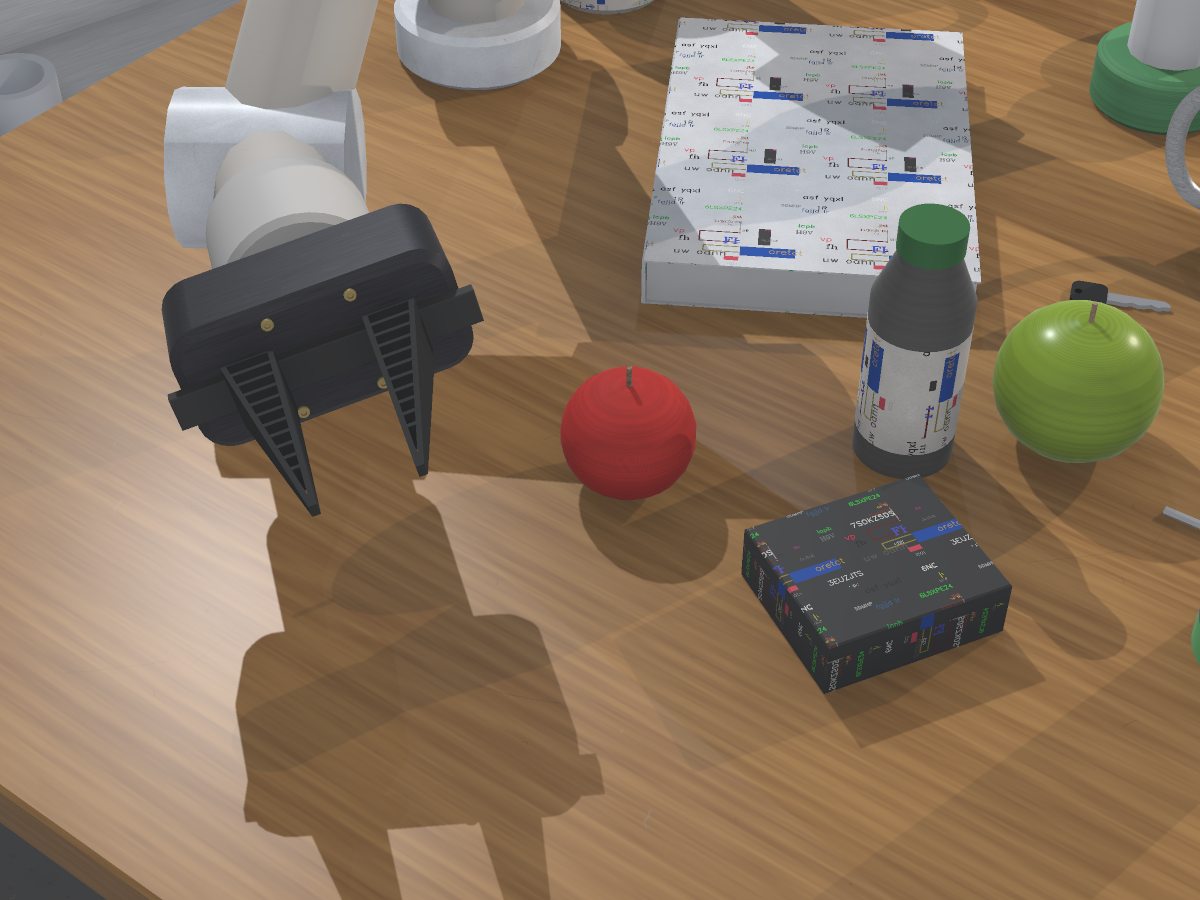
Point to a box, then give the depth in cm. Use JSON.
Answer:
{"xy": [874, 582], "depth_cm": 76.3}

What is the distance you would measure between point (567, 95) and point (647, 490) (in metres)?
0.36

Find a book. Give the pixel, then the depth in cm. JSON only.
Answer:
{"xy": [801, 162], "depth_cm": 99.8}

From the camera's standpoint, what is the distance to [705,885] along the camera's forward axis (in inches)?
27.09

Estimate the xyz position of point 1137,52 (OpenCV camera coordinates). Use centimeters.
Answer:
(30.8, -22.8, 106.1)

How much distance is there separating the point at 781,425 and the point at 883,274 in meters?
0.11

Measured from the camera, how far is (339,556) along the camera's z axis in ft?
2.67

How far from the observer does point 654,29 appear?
1.16m

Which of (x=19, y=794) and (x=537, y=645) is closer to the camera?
(x=19, y=794)

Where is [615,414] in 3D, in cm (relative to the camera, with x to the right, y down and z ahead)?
(0.7, -1.5, 80.5)

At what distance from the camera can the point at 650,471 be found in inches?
31.86

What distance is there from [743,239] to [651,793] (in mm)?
335

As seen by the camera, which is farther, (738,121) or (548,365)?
(738,121)

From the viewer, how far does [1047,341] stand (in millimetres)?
823

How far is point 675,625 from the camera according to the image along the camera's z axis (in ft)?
2.58

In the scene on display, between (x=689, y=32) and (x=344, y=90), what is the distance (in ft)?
0.98

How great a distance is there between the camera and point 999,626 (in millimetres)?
778

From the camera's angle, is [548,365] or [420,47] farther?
[420,47]

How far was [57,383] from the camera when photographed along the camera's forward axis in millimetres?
903
